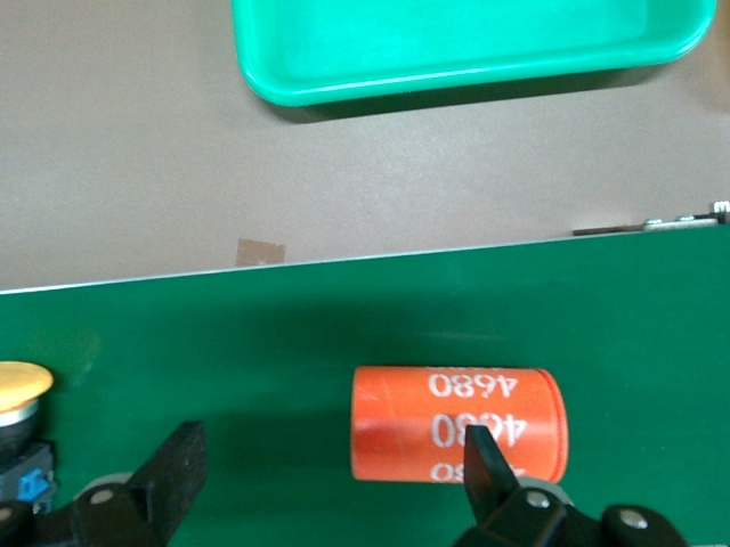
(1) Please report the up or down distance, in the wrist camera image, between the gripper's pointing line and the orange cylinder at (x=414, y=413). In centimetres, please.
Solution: 0.5 up
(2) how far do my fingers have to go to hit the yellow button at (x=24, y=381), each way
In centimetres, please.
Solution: 14.1 to the left, then 0.9 up, then 3.3 forward
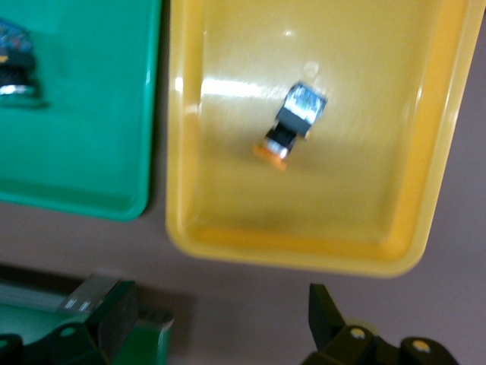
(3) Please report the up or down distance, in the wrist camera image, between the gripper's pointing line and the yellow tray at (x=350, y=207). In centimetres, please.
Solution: 1.7 up
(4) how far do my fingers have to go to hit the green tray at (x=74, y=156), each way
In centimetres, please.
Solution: 17.8 to the left, then 7.1 up, then 17.4 forward
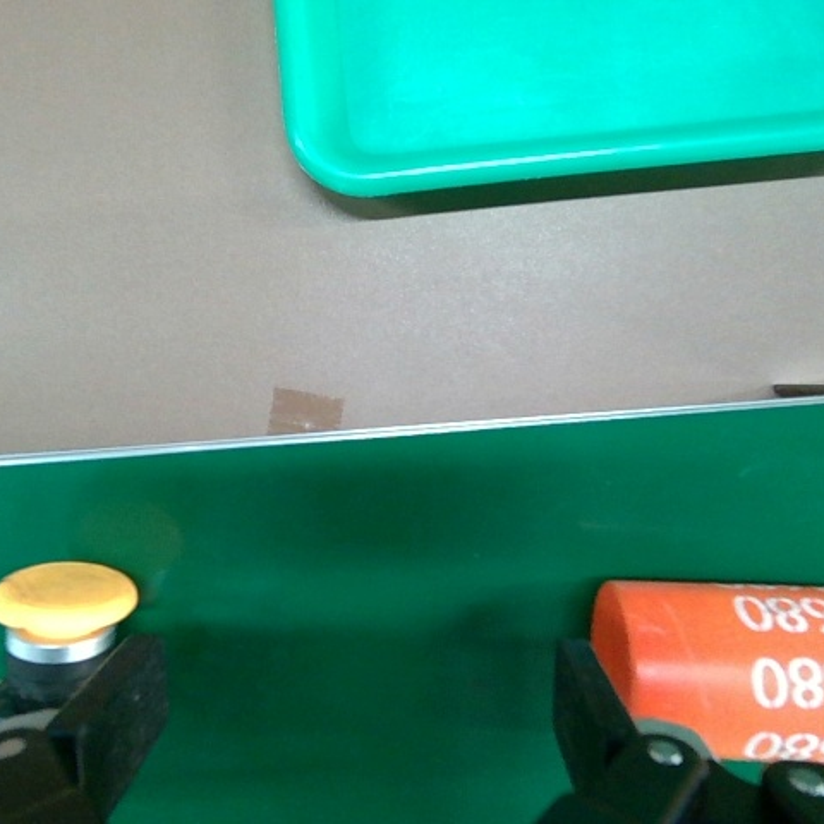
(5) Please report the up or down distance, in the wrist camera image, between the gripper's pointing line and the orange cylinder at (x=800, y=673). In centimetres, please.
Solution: 0.8 down
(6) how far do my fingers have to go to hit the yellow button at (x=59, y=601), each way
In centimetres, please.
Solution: 9.1 to the left, then 0.2 up, then 3.0 forward
